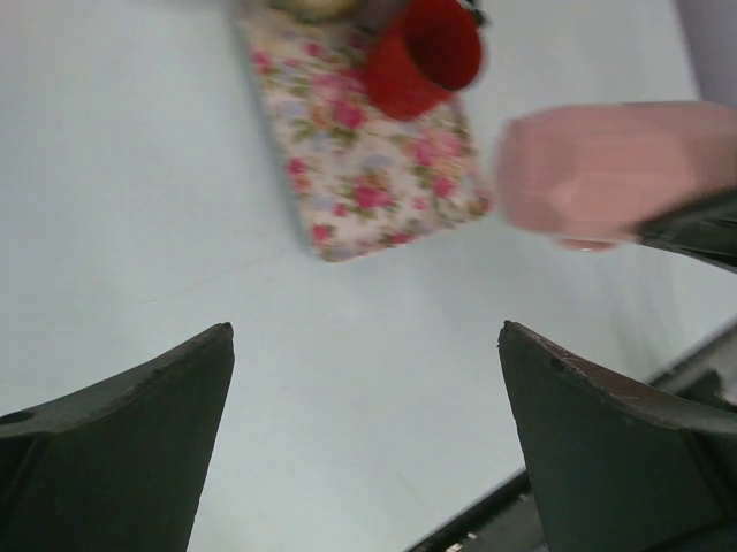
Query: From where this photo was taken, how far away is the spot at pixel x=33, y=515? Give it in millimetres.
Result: 64 millimetres
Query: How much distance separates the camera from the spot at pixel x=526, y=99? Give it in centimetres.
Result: 54.3 centimetres
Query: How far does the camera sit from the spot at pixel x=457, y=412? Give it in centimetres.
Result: 46.7 centimetres
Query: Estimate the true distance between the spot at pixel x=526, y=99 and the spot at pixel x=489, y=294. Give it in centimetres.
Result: 24.7 centimetres
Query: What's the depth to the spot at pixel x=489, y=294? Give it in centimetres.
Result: 49.7 centimetres
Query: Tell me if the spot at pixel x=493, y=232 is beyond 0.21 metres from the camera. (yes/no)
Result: yes
